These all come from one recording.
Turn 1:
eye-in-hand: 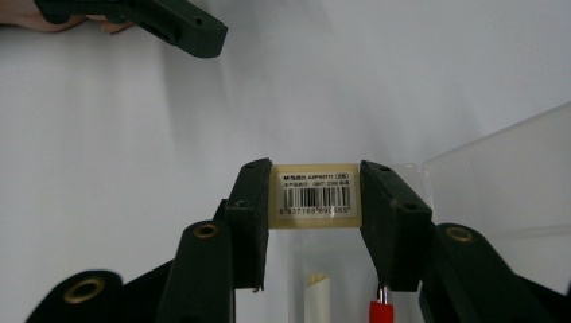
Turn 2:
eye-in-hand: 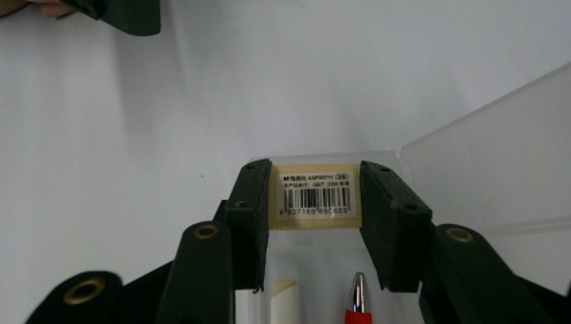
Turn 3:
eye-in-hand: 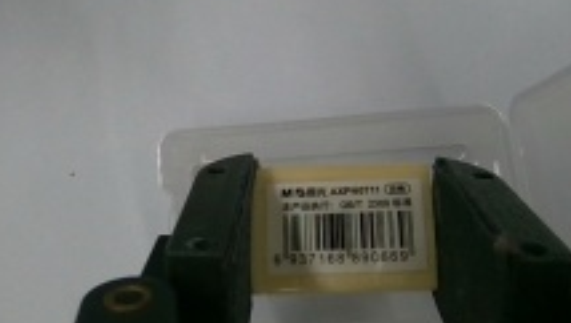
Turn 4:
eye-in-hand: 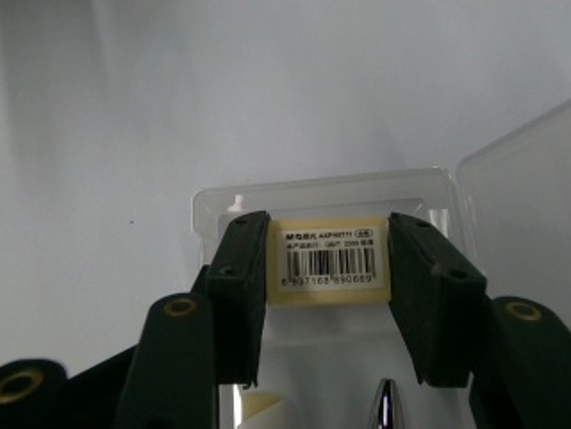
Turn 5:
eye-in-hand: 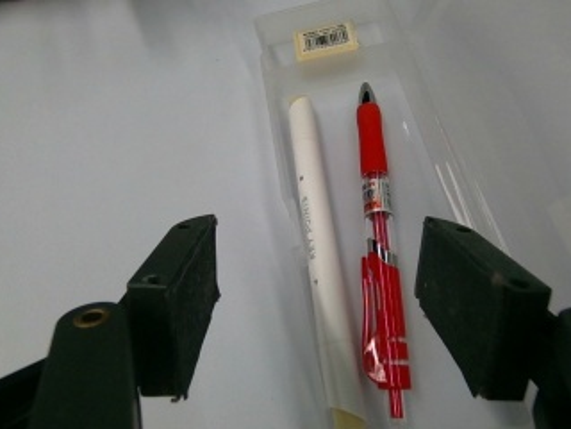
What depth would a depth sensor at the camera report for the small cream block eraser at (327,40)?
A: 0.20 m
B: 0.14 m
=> A
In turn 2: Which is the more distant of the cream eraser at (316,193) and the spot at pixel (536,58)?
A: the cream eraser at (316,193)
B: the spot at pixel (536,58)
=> B
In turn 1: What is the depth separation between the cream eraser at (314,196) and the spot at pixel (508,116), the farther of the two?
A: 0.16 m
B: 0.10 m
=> B
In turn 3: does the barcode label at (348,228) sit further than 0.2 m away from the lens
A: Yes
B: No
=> B
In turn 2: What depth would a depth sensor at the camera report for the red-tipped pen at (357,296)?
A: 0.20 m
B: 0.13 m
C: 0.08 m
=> B
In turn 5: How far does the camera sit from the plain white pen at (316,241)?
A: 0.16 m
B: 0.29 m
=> A
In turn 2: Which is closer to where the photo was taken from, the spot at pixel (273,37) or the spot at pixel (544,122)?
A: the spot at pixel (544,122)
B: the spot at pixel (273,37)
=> A
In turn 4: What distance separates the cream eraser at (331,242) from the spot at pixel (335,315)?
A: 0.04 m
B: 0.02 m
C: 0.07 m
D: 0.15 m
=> A
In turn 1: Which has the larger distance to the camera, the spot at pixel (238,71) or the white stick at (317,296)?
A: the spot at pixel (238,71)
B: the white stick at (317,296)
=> A
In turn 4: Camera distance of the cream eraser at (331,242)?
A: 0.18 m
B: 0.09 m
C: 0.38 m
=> B
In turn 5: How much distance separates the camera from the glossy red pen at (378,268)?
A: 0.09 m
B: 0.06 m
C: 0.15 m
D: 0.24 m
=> C
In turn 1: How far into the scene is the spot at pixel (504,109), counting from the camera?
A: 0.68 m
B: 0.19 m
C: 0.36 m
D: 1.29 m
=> B
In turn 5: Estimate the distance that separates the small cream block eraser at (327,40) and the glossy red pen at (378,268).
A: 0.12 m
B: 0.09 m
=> A
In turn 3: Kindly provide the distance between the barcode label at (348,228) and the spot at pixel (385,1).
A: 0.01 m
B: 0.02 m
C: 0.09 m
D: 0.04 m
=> C
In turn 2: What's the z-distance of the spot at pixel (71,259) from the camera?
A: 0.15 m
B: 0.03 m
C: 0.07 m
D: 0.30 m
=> A
